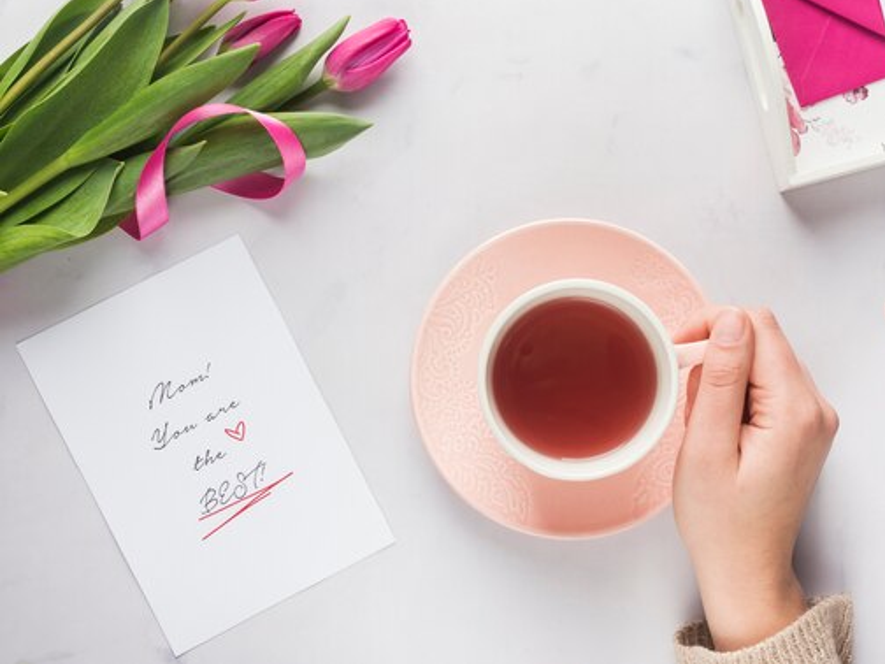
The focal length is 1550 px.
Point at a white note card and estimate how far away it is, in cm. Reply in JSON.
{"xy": [206, 445], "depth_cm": 71.5}
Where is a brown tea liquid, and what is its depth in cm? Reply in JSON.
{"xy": [573, 378], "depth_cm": 67.7}
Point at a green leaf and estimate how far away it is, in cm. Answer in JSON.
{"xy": [234, 155], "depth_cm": 66.9}
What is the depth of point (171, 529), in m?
0.714
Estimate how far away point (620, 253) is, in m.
0.684
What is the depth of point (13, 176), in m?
0.649
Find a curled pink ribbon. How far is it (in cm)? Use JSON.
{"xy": [236, 187], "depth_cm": 69.9}
